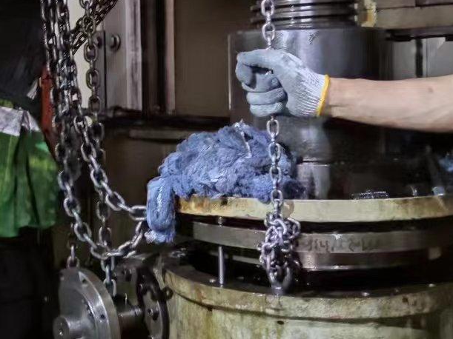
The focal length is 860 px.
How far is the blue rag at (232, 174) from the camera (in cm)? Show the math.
Endpoints: (145, 213), (291, 159)
Physical size ~ 35.9 cm
Size in pixels = sqrt((291 - 145)**2 + (213 - 159)**2) = 156 px
Depth = focal length * physical size / size in pixels = 860 * 35.9 / 156 = 197.9 cm
